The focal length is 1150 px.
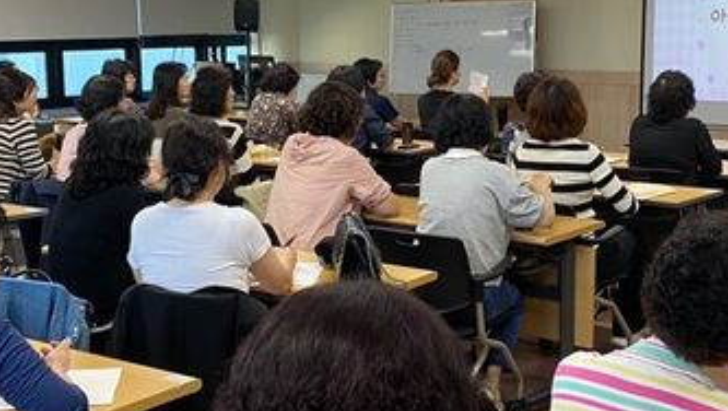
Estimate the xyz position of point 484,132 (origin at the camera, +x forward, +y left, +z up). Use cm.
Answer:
(474, -50, 30)

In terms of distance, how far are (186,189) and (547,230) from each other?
1.88 m

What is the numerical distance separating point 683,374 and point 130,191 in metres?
2.50

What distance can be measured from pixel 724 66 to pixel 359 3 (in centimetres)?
428

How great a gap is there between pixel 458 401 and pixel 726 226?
3.13ft

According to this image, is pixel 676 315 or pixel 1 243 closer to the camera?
pixel 676 315

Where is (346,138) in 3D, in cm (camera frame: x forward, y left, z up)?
(490, 7, 28)

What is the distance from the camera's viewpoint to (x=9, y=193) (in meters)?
6.14

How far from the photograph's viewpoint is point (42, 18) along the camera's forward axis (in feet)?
35.8

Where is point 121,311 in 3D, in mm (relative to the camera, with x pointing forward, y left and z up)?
(3440, 717, -313)

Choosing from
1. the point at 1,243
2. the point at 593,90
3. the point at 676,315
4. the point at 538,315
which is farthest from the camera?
the point at 593,90

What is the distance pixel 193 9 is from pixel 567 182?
803cm

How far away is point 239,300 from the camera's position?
336cm

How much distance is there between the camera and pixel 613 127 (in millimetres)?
11335

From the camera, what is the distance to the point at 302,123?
4904mm

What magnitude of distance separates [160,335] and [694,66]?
8317 mm

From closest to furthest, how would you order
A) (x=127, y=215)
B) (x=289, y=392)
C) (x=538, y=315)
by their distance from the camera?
(x=289, y=392) < (x=127, y=215) < (x=538, y=315)

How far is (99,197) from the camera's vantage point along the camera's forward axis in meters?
3.98

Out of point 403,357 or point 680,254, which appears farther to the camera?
point 680,254

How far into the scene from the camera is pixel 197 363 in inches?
133

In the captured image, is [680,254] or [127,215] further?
[127,215]

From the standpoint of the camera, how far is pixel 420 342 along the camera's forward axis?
1.23 m

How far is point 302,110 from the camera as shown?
4.94m
